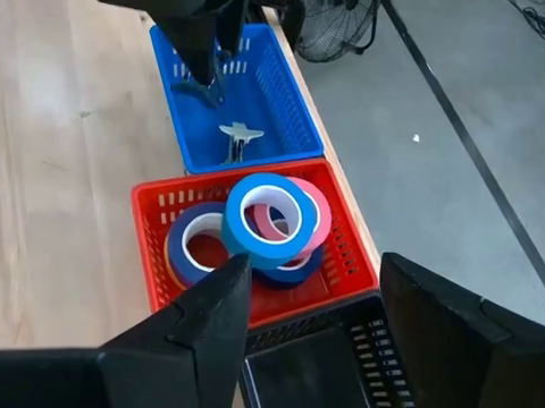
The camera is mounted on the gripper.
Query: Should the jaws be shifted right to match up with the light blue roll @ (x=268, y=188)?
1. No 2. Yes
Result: 1. No
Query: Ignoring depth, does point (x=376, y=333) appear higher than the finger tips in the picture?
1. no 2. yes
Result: 1. no
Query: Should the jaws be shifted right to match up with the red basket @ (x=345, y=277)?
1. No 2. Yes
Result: 2. Yes
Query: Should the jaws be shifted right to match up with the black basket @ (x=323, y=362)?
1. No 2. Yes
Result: 2. Yes
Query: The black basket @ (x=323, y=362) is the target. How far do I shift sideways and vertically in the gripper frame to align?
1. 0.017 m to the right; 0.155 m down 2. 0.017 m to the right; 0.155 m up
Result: 1. 0.017 m to the right; 0.155 m down
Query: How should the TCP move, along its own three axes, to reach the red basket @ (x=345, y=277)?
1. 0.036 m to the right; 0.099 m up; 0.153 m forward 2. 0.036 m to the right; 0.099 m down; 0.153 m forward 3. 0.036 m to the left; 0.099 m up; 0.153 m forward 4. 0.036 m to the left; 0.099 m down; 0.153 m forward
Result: 2. 0.036 m to the right; 0.099 m down; 0.153 m forward
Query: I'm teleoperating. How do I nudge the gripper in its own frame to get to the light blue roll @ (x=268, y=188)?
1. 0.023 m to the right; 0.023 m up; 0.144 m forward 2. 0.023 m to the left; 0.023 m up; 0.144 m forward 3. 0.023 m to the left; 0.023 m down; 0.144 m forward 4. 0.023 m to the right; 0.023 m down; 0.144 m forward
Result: 3. 0.023 m to the left; 0.023 m down; 0.144 m forward
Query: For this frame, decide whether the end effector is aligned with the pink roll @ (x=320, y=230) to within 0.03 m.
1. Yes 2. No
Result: 2. No
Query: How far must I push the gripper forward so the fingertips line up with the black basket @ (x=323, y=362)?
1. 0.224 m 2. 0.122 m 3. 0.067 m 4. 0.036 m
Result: 2. 0.122 m
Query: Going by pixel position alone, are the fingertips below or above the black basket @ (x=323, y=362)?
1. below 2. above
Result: 2. above
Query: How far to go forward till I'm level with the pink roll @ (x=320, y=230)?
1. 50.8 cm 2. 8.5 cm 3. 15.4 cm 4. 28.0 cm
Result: 3. 15.4 cm
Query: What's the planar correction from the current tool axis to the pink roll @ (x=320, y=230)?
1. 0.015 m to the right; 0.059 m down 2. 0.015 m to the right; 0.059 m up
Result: 1. 0.015 m to the right; 0.059 m down
